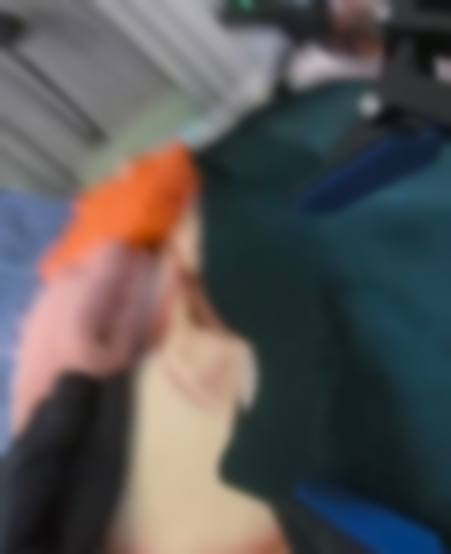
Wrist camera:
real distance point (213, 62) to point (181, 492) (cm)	149.4
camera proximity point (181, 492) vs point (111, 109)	point (181, 492)
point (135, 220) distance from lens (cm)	50.0
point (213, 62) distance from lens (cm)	131.5
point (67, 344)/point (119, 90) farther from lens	point (119, 90)
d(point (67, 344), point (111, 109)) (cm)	132.6
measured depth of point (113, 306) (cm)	41.5
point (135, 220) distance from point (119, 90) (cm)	110.8
